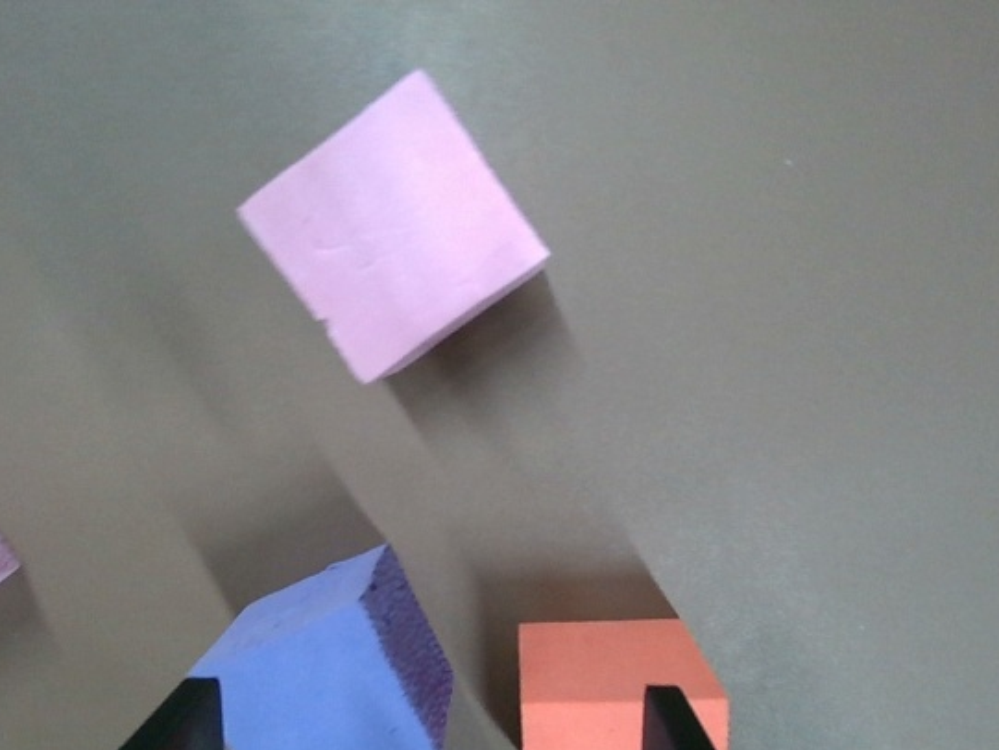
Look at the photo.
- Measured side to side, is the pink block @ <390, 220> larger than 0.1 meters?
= No.
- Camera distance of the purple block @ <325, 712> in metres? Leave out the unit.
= 0.222
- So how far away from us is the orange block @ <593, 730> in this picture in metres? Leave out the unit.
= 0.218
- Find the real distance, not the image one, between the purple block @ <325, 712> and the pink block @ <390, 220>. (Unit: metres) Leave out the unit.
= 0.148
